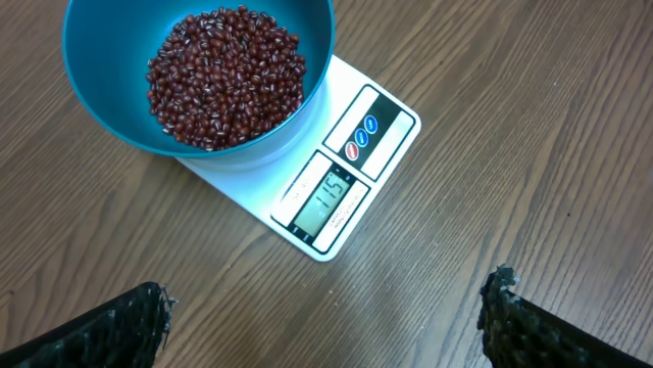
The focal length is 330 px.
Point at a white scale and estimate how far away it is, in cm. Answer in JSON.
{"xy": [307, 178], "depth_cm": 27.0}
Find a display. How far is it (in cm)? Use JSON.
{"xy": [322, 200], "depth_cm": 27.0}
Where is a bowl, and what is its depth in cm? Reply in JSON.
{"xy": [116, 30], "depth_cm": 23.2}
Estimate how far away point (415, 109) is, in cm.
30.6
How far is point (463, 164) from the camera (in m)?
0.298
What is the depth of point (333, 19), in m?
0.203
